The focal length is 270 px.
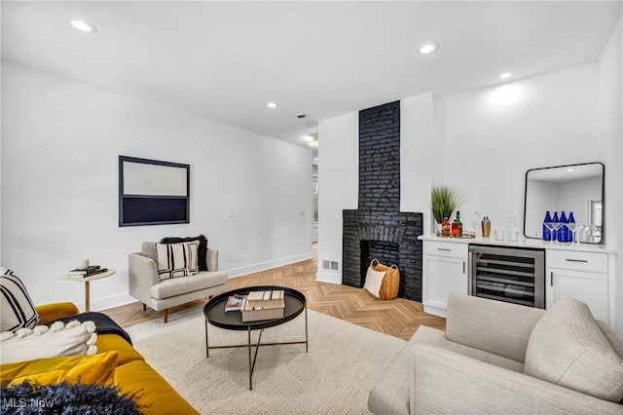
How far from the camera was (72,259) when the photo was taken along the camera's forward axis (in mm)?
3016

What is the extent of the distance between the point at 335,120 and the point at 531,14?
267 centimetres

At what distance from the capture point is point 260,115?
4.18 metres

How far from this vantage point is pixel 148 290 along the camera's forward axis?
9.36 feet

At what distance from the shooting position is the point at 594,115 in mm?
2645

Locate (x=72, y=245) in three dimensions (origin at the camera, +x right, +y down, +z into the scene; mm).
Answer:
(-2666, 429, 3023)

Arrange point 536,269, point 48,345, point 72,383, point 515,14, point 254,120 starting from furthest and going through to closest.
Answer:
point 254,120 > point 536,269 > point 515,14 > point 48,345 > point 72,383

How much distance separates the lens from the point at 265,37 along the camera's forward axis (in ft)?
7.38

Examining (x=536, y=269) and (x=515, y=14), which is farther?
(x=536, y=269)

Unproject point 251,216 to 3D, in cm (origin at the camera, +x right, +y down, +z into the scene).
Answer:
(-112, 17, 505)

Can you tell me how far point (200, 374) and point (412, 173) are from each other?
10.3 feet

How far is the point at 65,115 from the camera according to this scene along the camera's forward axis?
9.78 feet

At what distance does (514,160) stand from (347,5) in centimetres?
252

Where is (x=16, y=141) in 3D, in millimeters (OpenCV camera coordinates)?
(-2925, -651, 2684)

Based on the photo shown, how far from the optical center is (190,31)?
218 cm

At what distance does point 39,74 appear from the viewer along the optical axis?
9.26ft

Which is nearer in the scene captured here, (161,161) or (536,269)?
(536,269)

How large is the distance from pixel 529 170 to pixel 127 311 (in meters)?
4.81

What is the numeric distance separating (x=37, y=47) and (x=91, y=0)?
42.7 inches

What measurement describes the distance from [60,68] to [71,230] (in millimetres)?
1696

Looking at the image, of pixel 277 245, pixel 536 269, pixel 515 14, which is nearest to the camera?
pixel 515 14

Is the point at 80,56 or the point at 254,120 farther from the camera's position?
the point at 254,120

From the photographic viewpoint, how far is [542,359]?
1013 mm
